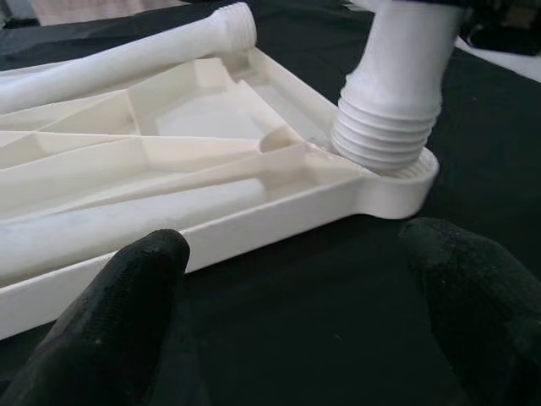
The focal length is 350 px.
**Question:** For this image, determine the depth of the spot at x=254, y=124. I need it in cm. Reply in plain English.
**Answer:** Close to 32 cm.

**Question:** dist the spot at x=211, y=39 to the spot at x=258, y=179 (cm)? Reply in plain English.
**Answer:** Roughly 23 cm.

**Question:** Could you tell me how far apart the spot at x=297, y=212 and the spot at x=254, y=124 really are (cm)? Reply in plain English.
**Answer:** Estimated: 13 cm.

